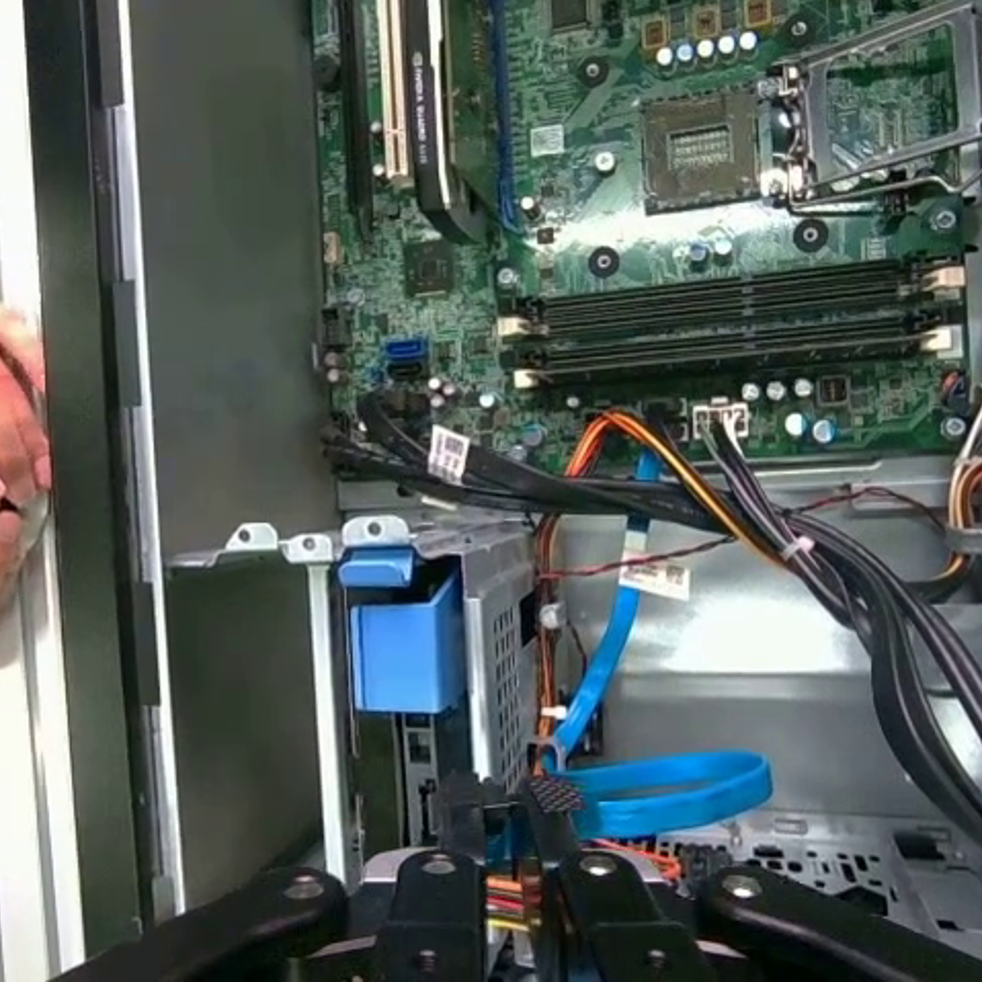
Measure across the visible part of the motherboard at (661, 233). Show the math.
Physical size ≈ 24.5 cm
Endpoints: (324, 233), (968, 233)
Size in pixels = 968 − 324 = 644 px
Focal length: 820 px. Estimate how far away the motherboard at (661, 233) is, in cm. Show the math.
Depth = focal length × physical size / size in pixels = 820 × 24.5 / 644 = 31.2 cm
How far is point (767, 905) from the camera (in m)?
0.105
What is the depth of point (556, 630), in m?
0.273
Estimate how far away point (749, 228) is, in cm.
30.1
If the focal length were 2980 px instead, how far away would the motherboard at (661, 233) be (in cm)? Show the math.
Depth = focal length × physical size / size in pixels = 2980 × 24.5 / 644 = 113.4 cm
